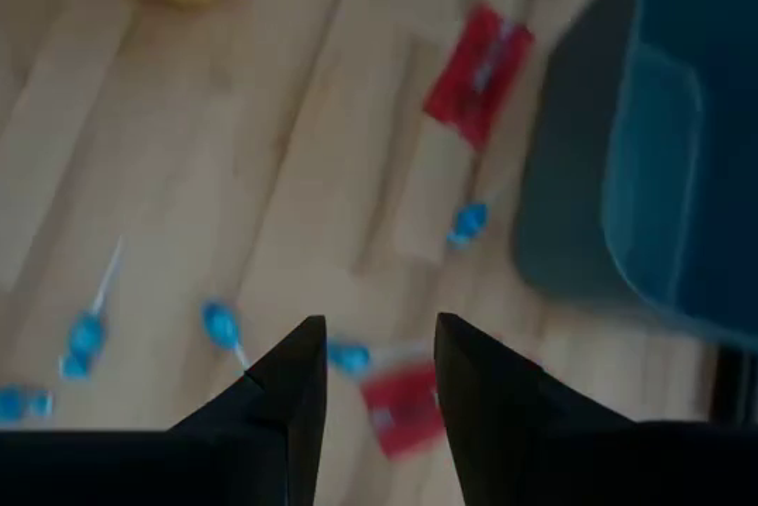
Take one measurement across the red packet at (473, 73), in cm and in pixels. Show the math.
Real size ≈ 5.3 cm
Endpoints: (449, 61), (507, 91)
Size in pixels = √((507 - 449)² + (91 - 61)²) = 65 px
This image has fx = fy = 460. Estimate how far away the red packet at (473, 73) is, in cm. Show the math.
Distance = focal length · real size / size in pixels = 460 · 5.3 / 65 = 37.5 cm
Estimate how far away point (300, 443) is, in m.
0.07
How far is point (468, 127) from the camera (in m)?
0.36
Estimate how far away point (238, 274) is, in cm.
32.0
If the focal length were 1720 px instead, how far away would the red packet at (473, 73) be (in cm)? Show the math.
Distance = focal length · real size / size in pixels = 1720 · 5.3 / 65 = 140.2 cm
